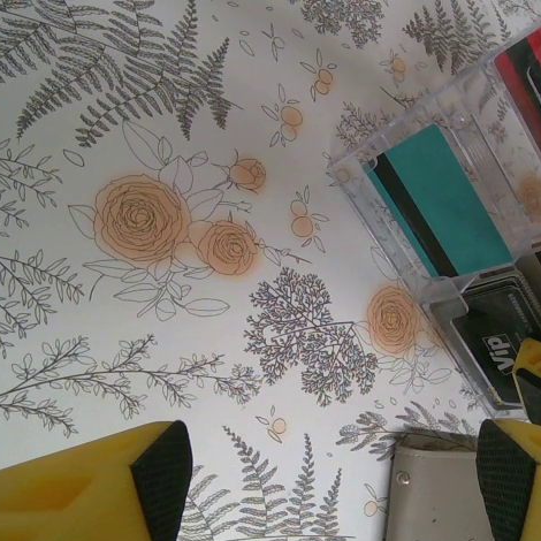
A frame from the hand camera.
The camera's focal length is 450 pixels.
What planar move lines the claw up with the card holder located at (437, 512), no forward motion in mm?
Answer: 60 right, 151 down
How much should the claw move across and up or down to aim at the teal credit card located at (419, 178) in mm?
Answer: 47 right, 16 up
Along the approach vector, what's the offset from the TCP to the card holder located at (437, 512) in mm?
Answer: 94
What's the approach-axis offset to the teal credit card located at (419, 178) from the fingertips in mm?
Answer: 162
